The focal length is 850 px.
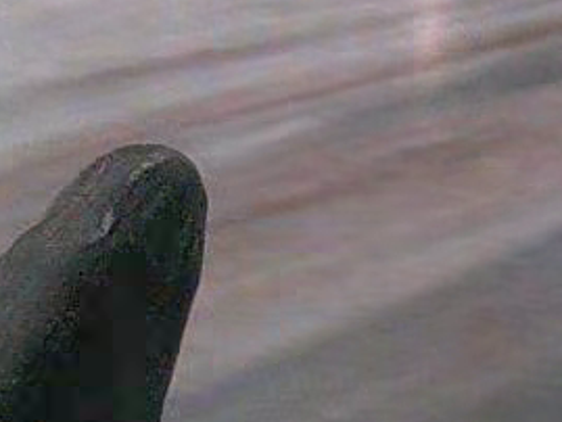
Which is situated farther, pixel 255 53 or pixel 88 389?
pixel 255 53

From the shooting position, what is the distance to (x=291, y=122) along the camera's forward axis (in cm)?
21.6

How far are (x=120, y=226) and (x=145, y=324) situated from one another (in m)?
0.010

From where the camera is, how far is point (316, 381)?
0.148 metres

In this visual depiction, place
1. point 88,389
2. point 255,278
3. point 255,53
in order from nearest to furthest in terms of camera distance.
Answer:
point 88,389
point 255,278
point 255,53

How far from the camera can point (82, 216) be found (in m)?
0.083

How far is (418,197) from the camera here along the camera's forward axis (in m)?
0.188

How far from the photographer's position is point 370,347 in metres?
0.153

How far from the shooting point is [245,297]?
0.166 metres

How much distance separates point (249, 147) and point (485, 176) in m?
0.057

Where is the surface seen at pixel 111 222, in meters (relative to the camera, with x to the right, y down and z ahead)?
(-0.015, 0.001, 0.082)

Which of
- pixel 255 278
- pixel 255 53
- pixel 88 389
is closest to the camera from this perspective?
pixel 88 389

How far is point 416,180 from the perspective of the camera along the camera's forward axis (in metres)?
0.193

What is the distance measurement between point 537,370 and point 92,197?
9.1cm

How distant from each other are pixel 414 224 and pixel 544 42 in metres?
0.099

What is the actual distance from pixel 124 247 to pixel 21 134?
0.147 metres

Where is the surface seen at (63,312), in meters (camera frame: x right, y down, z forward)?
(-0.017, 0.008, 0.071)

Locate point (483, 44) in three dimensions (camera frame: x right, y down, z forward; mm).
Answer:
(60, -50, 245)

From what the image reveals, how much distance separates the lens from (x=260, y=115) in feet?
0.716

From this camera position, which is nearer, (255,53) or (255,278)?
(255,278)

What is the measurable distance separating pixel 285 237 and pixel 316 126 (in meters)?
0.044

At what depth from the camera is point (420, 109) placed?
0.217 m
